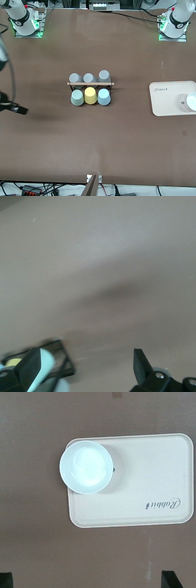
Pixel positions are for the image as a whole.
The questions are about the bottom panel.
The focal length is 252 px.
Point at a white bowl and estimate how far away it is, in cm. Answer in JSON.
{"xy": [86, 466], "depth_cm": 59.4}
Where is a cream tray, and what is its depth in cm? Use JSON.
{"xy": [167, 462], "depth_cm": 60.8}
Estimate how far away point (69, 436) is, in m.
0.60
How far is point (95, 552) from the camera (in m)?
0.64
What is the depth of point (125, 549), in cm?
64.0
